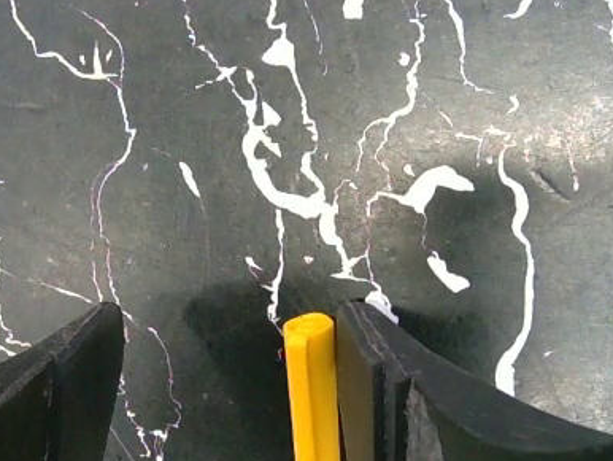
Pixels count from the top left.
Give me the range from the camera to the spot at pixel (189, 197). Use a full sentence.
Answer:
The picture puts the spot at pixel (189, 197) at a depth of 0.163 m.
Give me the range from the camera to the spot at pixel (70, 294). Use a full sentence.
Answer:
From the lens, the spot at pixel (70, 294) is about 0.172 m away.
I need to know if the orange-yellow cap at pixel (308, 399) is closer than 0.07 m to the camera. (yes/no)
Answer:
No.
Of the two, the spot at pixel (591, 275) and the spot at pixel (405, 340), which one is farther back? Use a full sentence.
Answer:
Depth comparison of the spot at pixel (591, 275) and the spot at pixel (405, 340): the farther is the spot at pixel (591, 275).
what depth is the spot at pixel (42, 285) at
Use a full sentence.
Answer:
The spot at pixel (42, 285) appears at a camera distance of 0.174 m.
